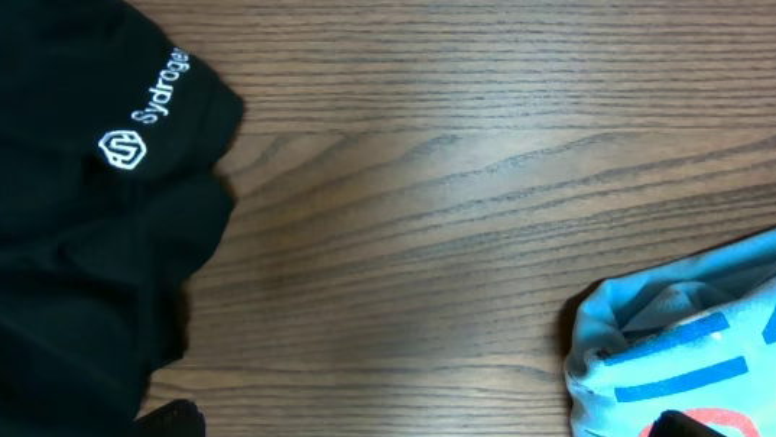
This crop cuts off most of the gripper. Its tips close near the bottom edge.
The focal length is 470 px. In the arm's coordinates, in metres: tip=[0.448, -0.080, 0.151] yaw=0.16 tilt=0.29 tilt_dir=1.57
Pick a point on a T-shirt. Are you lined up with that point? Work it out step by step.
T-shirt: pixel (104, 115)
Where the gripper would land: (412, 276)
Error right in the picture ≈ -0.128 m
Error up in the picture ≈ 0.075 m
Picture right, in the arm's axes = (cos(yaw), sin(yaw)) = (cos(0.16), sin(0.16)) = (0.987, 0.159)
Picture up, in the arm's axes = (-sin(yaw), cos(yaw)) = (-0.159, 0.987)
Move = error right * picture right + error up * picture up = -0.128 * (0.987, 0.159) + 0.075 * (-0.159, 0.987) = (-0.138, 0.054) m
Goal = tip + move = (0.448, -0.080) + (-0.138, 0.054) = (0.310, -0.026) m
Length of the move = sqrt((-0.138)^2 + 0.054^2) = 0.148 m
Lined up (within 0.02 m)? 0.148 >= 0.02, so no
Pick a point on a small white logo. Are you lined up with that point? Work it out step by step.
Small white logo: pixel (120, 143)
Where the gripper would land: (412, 276)
Error right in the picture ≈ -0.122 m
Error up in the picture ≈ 0.063 m
Picture right, in the arm's axes = (cos(yaw), sin(yaw)) = (cos(0.16), sin(0.16)) = (0.987, 0.159)
Picture up, in the arm's axes = (-sin(yaw), cos(yaw)) = (-0.159, 0.987)
Move = error right * picture right + error up * picture up = -0.122 * (0.987, 0.159) + 0.063 * (-0.159, 0.987) = (-0.130, 0.043) m
Goal = tip + move = (0.448, -0.080) + (-0.130, 0.043) = (0.318, -0.037) m
Length of the move = sqrt((-0.130)^2 + 0.043^2) = 0.137 m
Lined up (within 0.02 m)? 0.137 >= 0.02, so no
